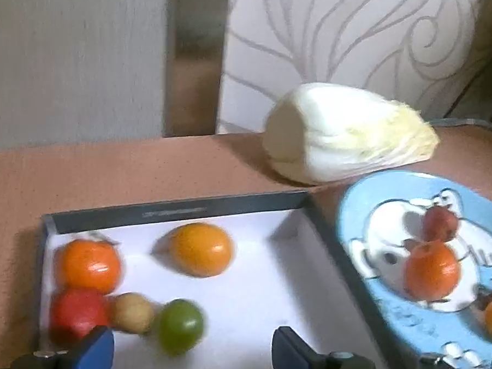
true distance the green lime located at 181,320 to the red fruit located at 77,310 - 2.0 inches
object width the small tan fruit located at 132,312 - 0.9 inches
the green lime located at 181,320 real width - 0.9 inches
